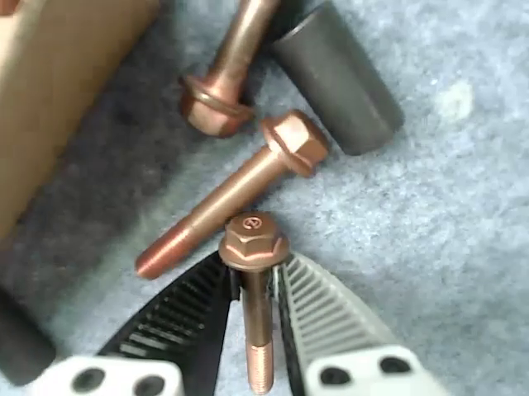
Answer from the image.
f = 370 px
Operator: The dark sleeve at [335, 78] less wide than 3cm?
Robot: yes
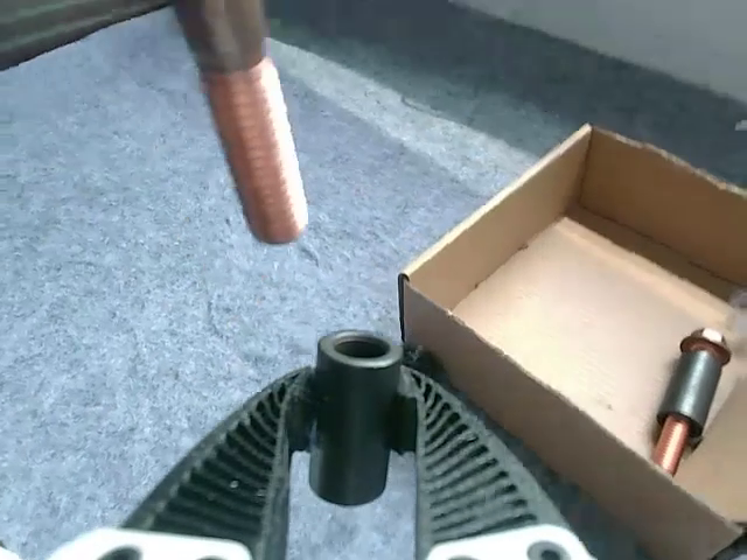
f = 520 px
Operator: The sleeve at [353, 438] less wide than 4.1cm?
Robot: yes
